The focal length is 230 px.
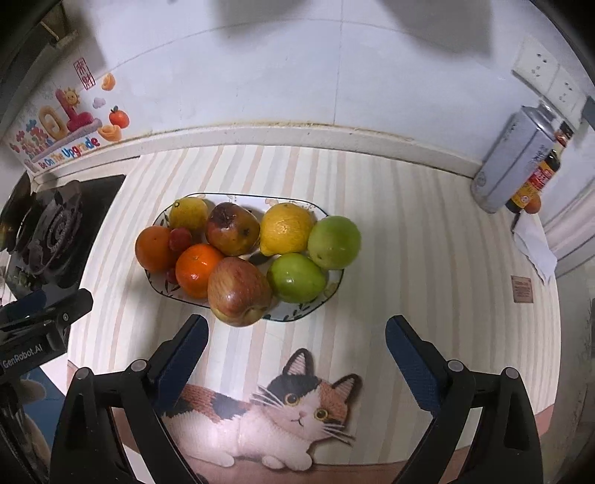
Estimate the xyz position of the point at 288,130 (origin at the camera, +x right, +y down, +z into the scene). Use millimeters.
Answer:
(-13, -208, 352)

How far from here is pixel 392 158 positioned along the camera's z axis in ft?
1.216

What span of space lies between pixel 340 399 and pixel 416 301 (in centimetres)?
15.6

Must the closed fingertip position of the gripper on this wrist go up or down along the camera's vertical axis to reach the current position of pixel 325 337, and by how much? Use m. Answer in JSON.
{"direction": "down", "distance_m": 0.063}

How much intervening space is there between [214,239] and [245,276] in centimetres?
7.8

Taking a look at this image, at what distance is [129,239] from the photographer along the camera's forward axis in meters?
0.320

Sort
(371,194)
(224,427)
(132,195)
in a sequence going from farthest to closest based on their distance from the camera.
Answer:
(132,195), (371,194), (224,427)

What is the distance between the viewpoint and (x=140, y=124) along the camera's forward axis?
0.344 metres

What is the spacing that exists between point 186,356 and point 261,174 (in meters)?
0.321

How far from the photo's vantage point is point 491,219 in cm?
31.2

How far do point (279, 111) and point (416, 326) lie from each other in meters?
0.381

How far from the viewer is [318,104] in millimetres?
306

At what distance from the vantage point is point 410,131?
317 mm

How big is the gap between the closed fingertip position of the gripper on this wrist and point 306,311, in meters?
0.116

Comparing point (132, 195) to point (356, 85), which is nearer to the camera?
point (356, 85)

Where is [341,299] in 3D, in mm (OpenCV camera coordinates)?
(55, 57, 273)

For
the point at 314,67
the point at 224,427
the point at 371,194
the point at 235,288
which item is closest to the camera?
the point at 235,288

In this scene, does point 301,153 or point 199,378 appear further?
point 301,153

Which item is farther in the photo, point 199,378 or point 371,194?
point 371,194

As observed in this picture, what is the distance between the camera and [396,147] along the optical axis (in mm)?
344

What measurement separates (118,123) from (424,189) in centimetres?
63.5

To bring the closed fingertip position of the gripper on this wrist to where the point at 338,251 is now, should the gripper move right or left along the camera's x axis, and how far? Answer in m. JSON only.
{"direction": "right", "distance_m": 0.040}

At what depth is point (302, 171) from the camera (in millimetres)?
356

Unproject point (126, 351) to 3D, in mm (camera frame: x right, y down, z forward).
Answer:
(-249, 145, 246)

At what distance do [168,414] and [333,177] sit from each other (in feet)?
1.398

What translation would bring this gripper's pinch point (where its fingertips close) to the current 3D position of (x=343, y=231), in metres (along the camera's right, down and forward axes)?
(0.046, -0.057, 0.092)

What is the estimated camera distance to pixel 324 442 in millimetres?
201
